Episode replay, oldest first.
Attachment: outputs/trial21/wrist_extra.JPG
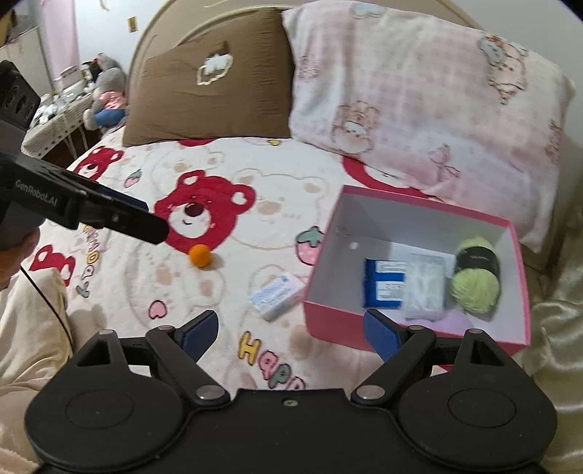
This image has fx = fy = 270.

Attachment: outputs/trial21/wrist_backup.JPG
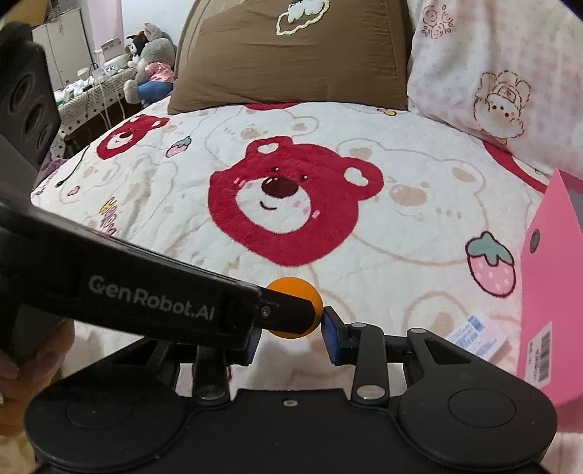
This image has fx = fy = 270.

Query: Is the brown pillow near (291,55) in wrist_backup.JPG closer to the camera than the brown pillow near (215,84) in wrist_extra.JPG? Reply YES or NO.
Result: YES
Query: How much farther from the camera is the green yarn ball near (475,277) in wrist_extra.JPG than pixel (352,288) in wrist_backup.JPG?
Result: 6.9 centimetres
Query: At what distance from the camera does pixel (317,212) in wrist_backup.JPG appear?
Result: 30.7 centimetres
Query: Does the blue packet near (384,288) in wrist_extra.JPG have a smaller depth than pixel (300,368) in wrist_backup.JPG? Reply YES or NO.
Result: NO
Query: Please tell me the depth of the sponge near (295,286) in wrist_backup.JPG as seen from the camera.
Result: 14.0 centimetres
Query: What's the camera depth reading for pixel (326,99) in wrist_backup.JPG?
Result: 47.7 centimetres
